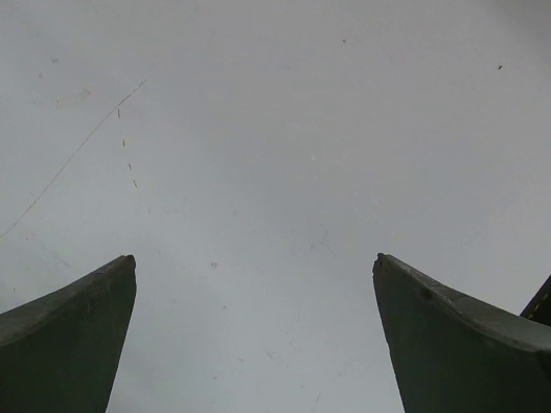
(1) From where this photo was taken, how far away is the spot at (326, 351)? Report lengths in cm. Answer in a sentence.
Solution: In this image, the depth of the spot at (326, 351) is roughly 27.7 centimetres.
(2) I'd like the distance from the camera to the spot at (0, 208). Report lengths in cm. Answer in a sentence.
Solution: The estimated depth of the spot at (0, 208) from the camera is 24.0 centimetres.
(3) Say the depth of the spot at (304, 192). Report lengths in cm. Tell me briefly.
Solution: The spot at (304, 192) sits 28.0 centimetres from the camera.
(4) Can you tell me whether the spot at (179, 16) or the spot at (462, 5) is closer to the camera? Answer in a sentence.
Solution: Of the spot at (179, 16) and the spot at (462, 5), the one in front from the camera's view is the spot at (179, 16).
(5) Give the depth of the spot at (178, 330) relative to the camera. Report lengths in cm. Use a full sentence.
Solution: The camera's distance to the spot at (178, 330) comes out to 25.7 centimetres.
(6) Give an estimate of the distance between the spot at (304, 192) and the spot at (0, 208). Report lengths in cm. Answer in a sentence.
Solution: Measured point to point, the spot at (304, 192) and the spot at (0, 208) are 19.1 centimetres apart.
(7) Tell me the distance from the viewpoint to the spot at (251, 148). Report lengths in cm. Answer in a sentence.
Solution: From where the picture was taken, the spot at (251, 148) is about 27.4 centimetres away.
